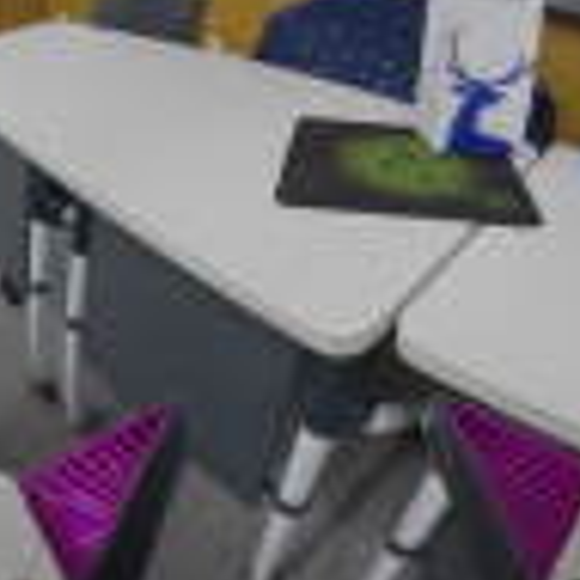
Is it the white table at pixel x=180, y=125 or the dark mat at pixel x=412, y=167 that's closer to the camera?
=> The dark mat
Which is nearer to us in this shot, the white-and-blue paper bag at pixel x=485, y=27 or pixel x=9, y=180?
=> The white-and-blue paper bag at pixel x=485, y=27
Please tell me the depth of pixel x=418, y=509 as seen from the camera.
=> Approximately 66.0 cm
